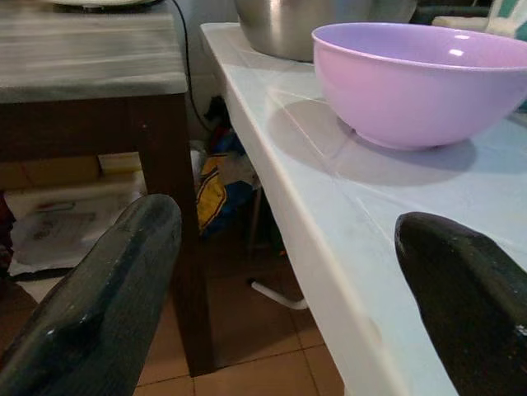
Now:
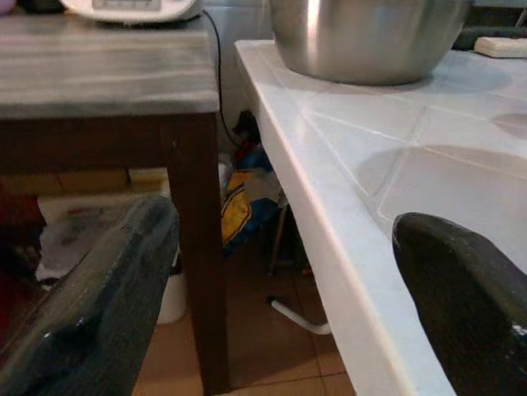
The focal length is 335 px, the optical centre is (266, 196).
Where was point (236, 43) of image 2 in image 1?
[202, 25]
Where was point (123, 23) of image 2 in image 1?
[83, 6]
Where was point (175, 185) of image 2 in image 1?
[148, 169]
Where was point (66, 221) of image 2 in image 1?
[36, 216]
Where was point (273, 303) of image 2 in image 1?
[253, 284]
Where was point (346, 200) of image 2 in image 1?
[307, 166]
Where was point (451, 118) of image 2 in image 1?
hidden
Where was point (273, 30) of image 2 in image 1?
[237, 10]
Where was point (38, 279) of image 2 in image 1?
[11, 274]
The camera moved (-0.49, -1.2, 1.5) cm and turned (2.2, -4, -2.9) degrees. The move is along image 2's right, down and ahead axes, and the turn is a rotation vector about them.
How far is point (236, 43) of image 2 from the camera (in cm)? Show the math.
Match in image 1: (202, 25)
Lens distortion: small
With the camera's turn undone = (202, 25) rotated by (-2.2, 4, 2.9) degrees = (235, 40)
Parallax in y = 40 - 43 = -3 px, too small to triangulate
Estimated depth ≈ 58.6 cm
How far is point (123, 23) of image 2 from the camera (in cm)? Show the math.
Match in image 1: (83, 6)
Lens distortion: small
With the camera's turn undone = (83, 6) rotated by (-2.2, 4, 2.9) degrees = (125, 21)
Parallax in x = 125 - 123 = 2 px, too small to triangulate
Estimated depth ≈ 62.4 cm
